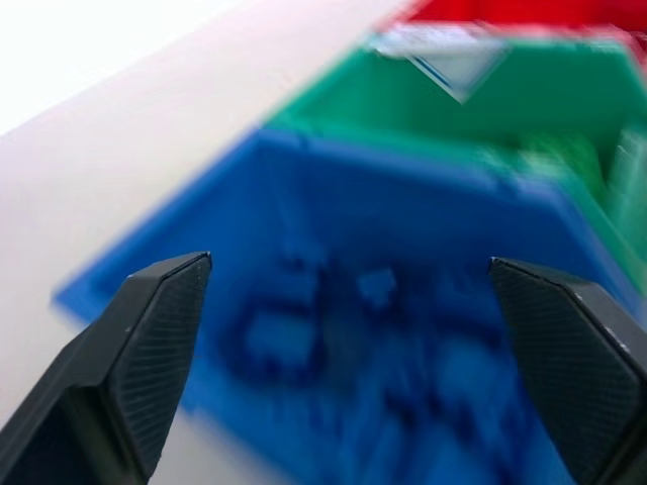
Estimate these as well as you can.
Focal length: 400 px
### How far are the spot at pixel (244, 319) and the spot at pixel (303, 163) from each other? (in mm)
~82mm.

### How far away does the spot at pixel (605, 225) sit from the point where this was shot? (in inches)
~5.4in.

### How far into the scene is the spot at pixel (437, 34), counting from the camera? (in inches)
~9.6in.

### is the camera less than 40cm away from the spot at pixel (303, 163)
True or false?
True.

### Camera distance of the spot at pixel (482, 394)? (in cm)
~15.1cm.

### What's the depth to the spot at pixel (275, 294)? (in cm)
~20.5cm.

